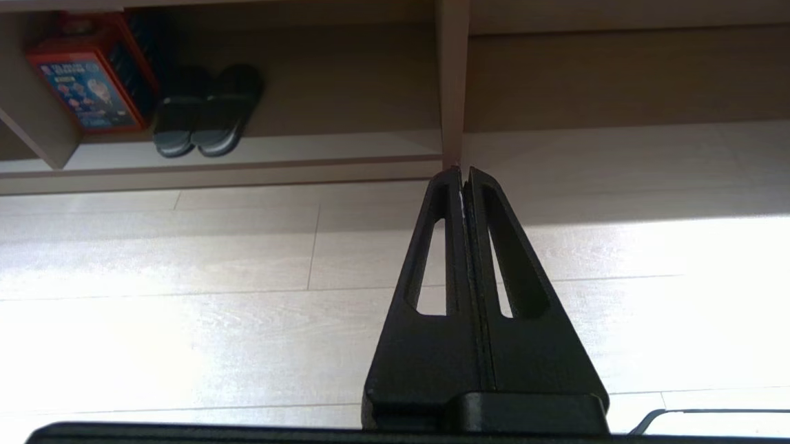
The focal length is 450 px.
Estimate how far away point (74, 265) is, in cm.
85.3
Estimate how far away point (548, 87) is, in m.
1.137
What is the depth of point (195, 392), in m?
0.706
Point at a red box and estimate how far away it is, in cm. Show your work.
Location: (87, 66)
Edge pixels: (64, 105), (133, 55)
Apparent size = √((133 - 64)² + (105 - 55)²) = 85 px
Physical size ≈ 16.9 cm
Distance = focal length · physical size / apparent size = 450 · 16.9 / 85 = 89.5 cm
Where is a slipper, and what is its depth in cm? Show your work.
Location: (237, 88)
Edge pixels: (207, 101), (247, 120)
Apparent size = √((247 - 207)² + (120 - 101)²) = 44 px
Physical size ≈ 10.1 cm
Distance = focal length · physical size / apparent size = 450 · 10.1 / 44 = 103.3 cm
